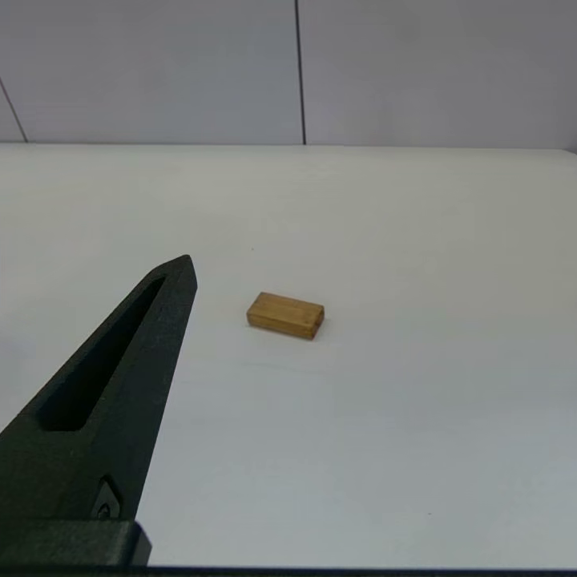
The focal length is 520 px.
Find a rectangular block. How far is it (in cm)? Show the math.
Position in the image: (277, 313)
Opposite edges: (250, 306), (321, 323)
Size in pixels = sqrt((321 - 250)**2 + (323 - 306)**2) = 73 px
True size ~ 5.9 cm
Distance from the camera = focal length * true size / size in pixels = 520 * 5.9 / 73 = 42.0 cm
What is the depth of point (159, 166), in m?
0.644
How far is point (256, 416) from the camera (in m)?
0.344
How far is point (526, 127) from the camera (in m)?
0.652
